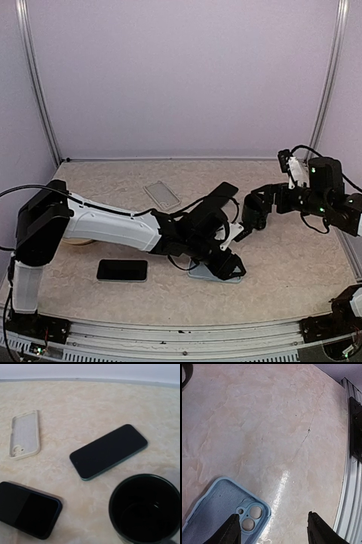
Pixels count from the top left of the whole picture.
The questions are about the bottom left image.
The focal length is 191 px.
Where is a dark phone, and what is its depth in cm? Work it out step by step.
Pixel: (108, 451)
Opposite edges: (75, 469), (140, 434)
Apparent size = √((140 - 75)² + (469 - 434)²) = 74 px
Actual size ≈ 14.6 cm
Depth = focal length · actual size / apparent size = 191 · 14.6 / 74 = 37.7 cm
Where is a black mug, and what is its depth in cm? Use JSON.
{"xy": [146, 508], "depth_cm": 28.2}
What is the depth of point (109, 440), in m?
0.378
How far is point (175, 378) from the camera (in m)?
0.437
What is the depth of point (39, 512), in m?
0.323
